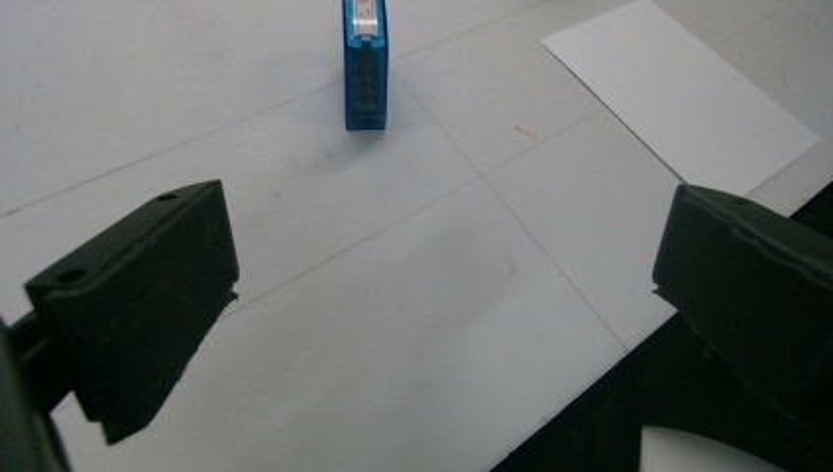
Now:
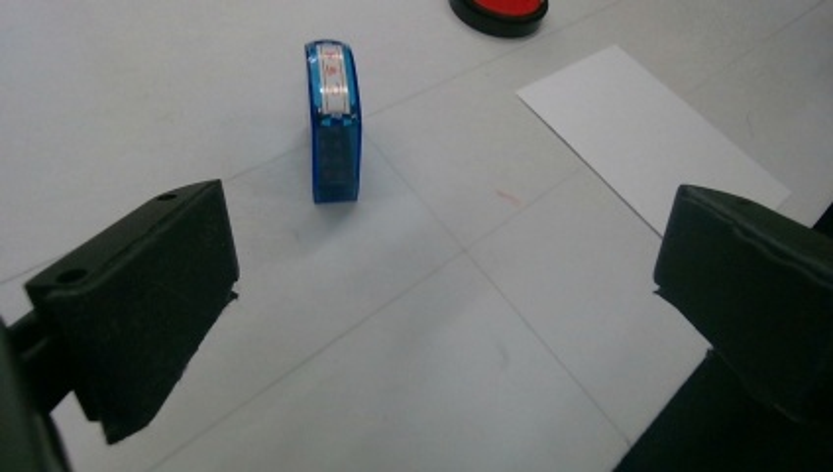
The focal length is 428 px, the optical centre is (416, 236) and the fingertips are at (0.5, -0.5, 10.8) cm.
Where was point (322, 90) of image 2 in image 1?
[355, 20]
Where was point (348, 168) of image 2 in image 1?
[377, 93]
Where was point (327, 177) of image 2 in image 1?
[357, 103]
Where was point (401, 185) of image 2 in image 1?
[426, 118]
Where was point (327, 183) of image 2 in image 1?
[357, 110]
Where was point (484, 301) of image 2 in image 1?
[496, 220]
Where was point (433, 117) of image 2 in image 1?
[459, 60]
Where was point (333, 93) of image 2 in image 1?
[363, 23]
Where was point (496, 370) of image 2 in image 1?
[503, 279]
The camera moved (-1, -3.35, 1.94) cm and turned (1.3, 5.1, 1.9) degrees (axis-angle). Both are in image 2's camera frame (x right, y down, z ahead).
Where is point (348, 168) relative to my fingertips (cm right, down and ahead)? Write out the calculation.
Same point in image 1: (377, 93)
Lens distortion: small
Without the rotation = (377, 93) rotated by (-1.3, -5.1, -1.9) degrees = (334, 104)
Parallax in y = 104 - 168 = -64 px
Pixels from centre = 104 - 236 = -132 px
Depth = (focal length * move down - pixels from centre * move ahead) / parallax = (428 * (-3.35) - (-132) * 1.94) / (-64) = (-1433.8 - (-256.08)) / (-64) = -1177.72 / (-64) = 18.4 cm
Right of the camera = (x - centre x) * depth / focal length = (348 - 416) * 18.4 / 428 = -2.9 cm
Down from the camera = (y - centre y) * depth / focal length = (168 - 236) * 18.4 / 428 = -2.9 cm
Offset = (right, down, depth) - fingertips = (-2.9, -2.9, 18.4) - (0.5, -0.5, 10.8) = (-3.4, -2.4, 7.6) cm
Between the fingers? no
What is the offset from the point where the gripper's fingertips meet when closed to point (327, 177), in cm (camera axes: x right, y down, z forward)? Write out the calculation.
Same point in image 1: (357, 103)
Lens distortion: small
Without the rotation = (357, 103) rotated by (-1.3, -5.1, -1.9) degrees = (314, 114)
Parallax in y = 114 - 177 = -63 px
Pixels from centre = 114 - 236 = -122 px
Depth = (focal length * move down - pixels from centre * move ahead) / parallax = (428 * (-3.35) - (-122) * 1.94) / (-63) = (-1433.8 - (-236.68)) / (-63) = -1197.12 / (-63) = 19.0 cm
Right of the camera = (x - centre x) * depth / focal length = (327 - 416) * 19.0 / 428 = -4.0 cm
Down from the camera = (y - centre y) * depth / focal length = (177 - 236) * 19.0 / 428 = -2.6 cm
Offset = (right, down, depth) - fingertips = (-4.0, -2.6, 19.0) - (0.5, -0.5, 10.8) = (-4.5, -2.1, 8.2) cm
Between the fingers? no
